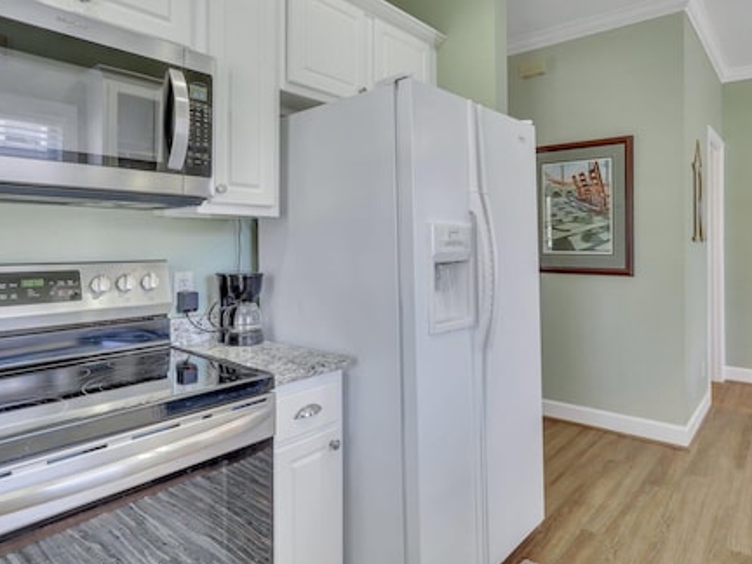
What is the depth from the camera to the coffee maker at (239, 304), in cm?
187.1
